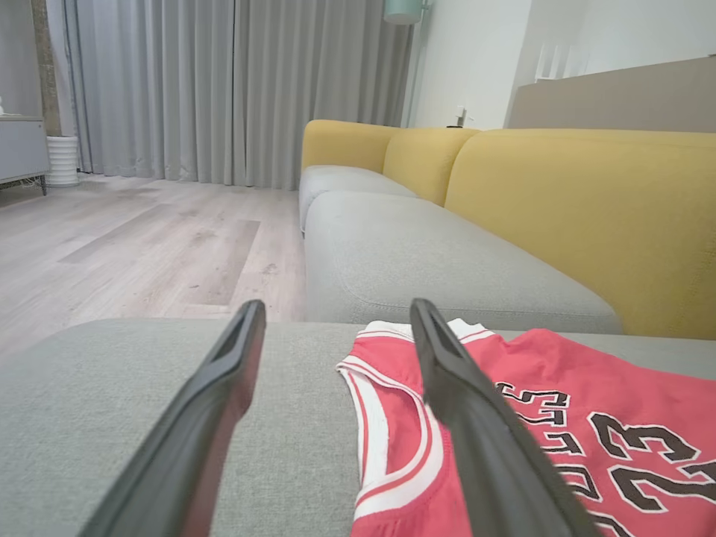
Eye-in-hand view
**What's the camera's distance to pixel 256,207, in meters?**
2.70 m.

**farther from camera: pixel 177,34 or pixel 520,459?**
Pixel 177,34 is more distant.

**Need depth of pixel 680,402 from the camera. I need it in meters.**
0.33 m from the camera.

